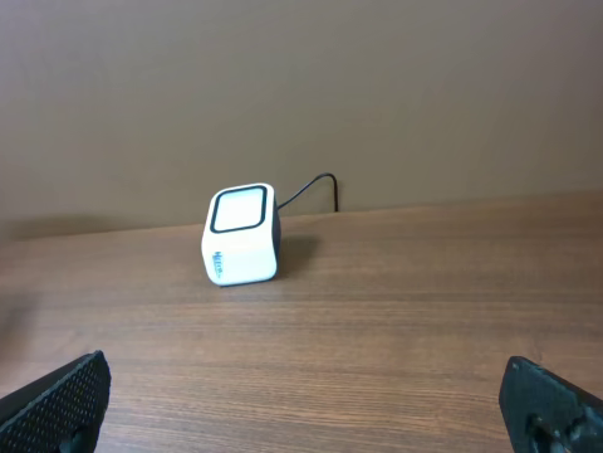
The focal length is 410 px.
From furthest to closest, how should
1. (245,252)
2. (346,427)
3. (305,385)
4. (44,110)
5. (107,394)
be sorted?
(44,110) > (245,252) > (305,385) > (346,427) > (107,394)

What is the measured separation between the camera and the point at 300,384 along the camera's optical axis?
0.34m

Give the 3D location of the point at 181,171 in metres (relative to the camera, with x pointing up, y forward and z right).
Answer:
(0.091, 0.680, -0.199)

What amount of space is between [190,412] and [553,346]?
30.2 centimetres

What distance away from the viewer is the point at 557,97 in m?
0.50

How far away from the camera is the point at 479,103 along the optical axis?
1.729 ft

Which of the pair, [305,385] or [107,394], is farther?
[305,385]

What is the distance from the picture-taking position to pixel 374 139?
0.58 metres

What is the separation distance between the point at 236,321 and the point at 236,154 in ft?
0.97

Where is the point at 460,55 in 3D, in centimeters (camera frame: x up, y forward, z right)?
(21.4, 50.6, 20.0)

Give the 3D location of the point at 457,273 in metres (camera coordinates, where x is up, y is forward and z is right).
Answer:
(-0.051, 0.437, 0.169)

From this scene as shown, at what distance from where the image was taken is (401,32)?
508 mm

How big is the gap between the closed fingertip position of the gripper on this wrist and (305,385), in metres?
0.27

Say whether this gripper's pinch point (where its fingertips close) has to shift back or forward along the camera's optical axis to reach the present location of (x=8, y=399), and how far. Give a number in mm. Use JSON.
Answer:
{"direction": "back", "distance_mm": 25}

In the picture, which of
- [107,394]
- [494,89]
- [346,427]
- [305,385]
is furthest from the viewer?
[494,89]

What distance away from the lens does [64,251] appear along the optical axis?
72.7 cm

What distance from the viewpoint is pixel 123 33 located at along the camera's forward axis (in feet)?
1.94

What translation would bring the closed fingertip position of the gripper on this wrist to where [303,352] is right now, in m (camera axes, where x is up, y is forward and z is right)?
(-0.082, 0.281, 0.001)

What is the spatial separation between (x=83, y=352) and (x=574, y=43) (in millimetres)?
662

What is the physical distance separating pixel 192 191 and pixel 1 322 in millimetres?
322

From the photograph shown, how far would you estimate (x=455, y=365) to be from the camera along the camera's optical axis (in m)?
0.33

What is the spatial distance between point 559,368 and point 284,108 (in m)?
0.45

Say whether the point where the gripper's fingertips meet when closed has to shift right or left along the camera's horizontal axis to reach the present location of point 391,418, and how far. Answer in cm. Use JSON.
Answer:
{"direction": "right", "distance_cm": 6.5}

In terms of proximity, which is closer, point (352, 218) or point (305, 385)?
point (305, 385)

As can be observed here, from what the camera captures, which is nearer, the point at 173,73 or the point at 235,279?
the point at 235,279

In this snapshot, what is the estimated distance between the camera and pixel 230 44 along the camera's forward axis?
0.56m

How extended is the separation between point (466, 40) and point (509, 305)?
32.4 centimetres
